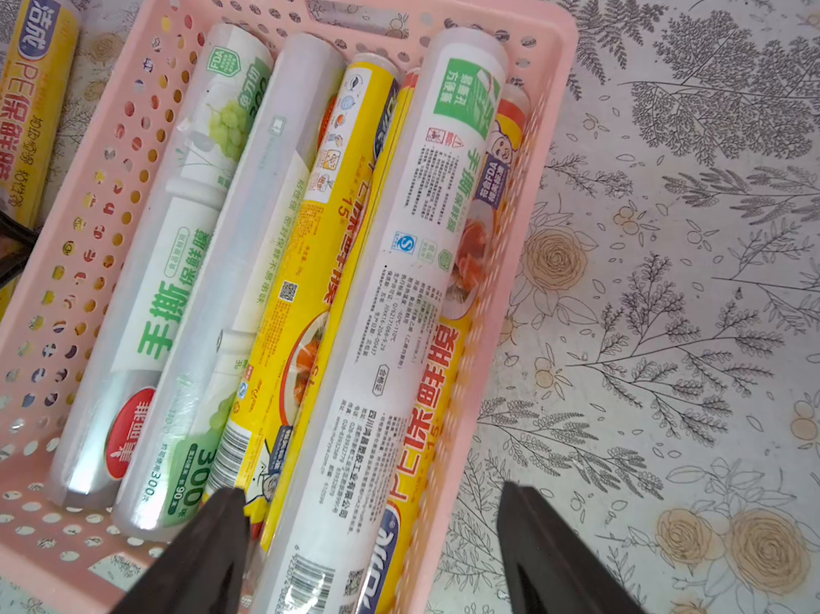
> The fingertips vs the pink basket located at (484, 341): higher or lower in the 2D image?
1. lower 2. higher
1
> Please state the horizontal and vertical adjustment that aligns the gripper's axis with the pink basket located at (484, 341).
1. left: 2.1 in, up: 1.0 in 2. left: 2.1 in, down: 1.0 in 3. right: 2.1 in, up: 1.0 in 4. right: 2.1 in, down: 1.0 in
4
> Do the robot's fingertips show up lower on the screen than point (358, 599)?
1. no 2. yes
1
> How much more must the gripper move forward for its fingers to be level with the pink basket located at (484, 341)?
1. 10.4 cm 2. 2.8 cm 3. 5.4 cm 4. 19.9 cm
1
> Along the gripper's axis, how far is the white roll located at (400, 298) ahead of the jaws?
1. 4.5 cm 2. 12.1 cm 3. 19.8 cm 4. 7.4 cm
2
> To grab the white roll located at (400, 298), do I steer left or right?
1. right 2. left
1
